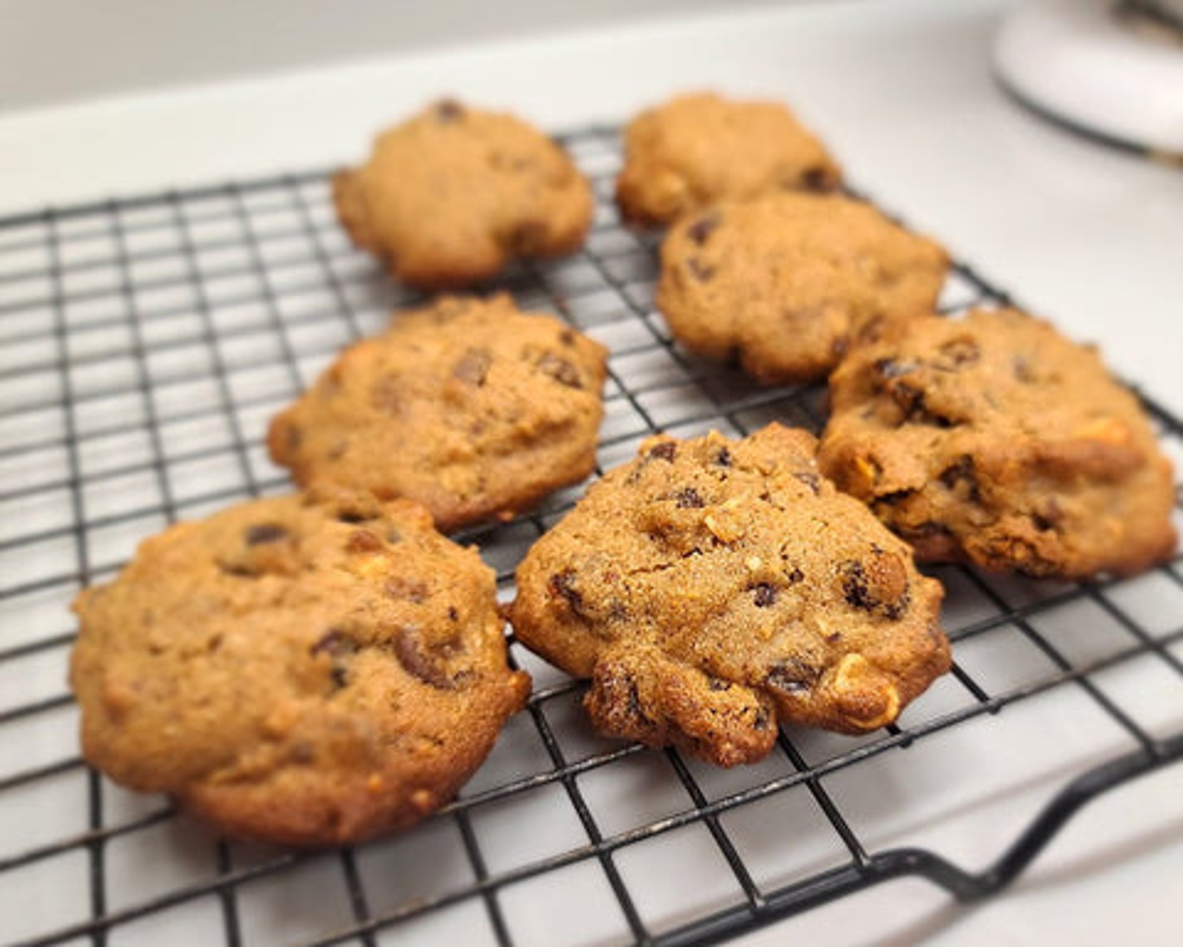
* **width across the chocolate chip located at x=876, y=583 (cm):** 1.0
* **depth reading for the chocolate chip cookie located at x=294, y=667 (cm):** 25.7
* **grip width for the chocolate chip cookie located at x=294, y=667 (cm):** 7.0
